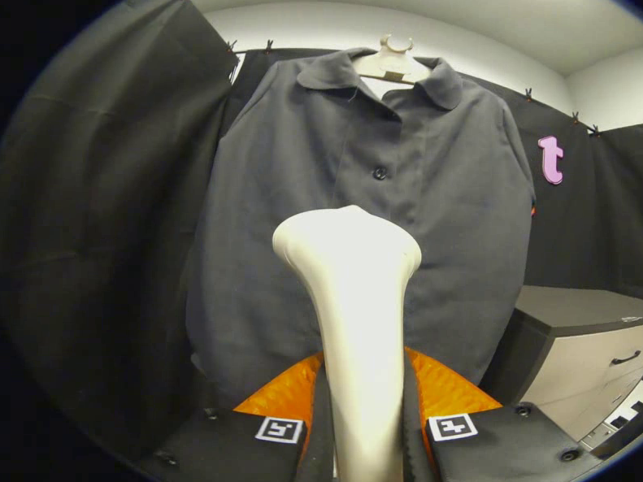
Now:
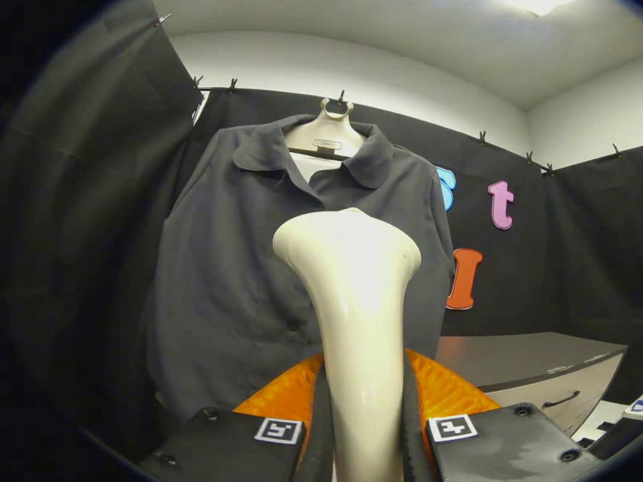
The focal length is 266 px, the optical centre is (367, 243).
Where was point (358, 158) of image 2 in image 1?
[432, 80]
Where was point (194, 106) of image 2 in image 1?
[231, 67]
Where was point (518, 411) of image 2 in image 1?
on the gripper
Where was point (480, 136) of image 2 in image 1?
[527, 93]
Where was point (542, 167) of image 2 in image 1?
[588, 128]
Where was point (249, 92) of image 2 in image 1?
[287, 51]
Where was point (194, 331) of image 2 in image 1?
[250, 258]
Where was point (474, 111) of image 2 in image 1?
[517, 72]
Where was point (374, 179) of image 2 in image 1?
[448, 100]
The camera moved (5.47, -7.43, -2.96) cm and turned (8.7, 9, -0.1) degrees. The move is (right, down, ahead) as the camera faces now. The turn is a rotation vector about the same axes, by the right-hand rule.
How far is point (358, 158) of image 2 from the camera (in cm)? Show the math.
Match in image 1: (432, 80)
Lens distortion: too large to triangulate
Depth by eye ≈ 38.8 cm
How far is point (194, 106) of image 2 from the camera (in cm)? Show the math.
Match in image 1: (231, 67)
Lens distortion: too large to triangulate
Depth by eye ≈ 91.8 cm
